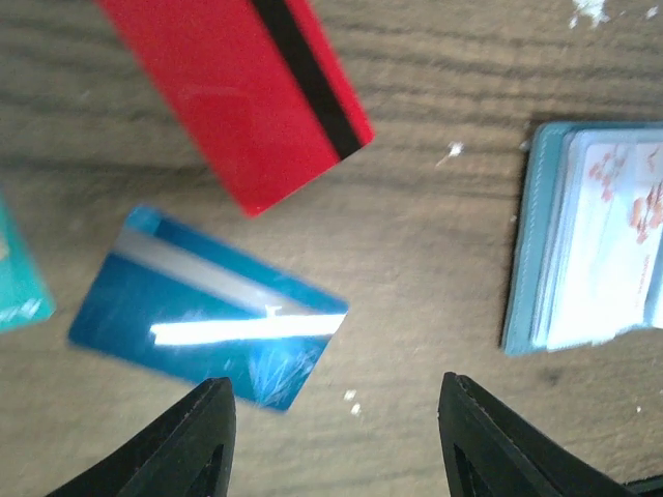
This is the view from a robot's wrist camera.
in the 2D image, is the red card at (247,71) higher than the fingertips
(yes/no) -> yes
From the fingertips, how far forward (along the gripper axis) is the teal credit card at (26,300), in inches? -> roughly 1.5 in
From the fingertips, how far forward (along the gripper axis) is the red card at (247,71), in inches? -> roughly 2.7 in
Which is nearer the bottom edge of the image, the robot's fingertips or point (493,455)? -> point (493,455)
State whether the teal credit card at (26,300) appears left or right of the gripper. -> left
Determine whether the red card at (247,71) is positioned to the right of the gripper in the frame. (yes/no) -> no
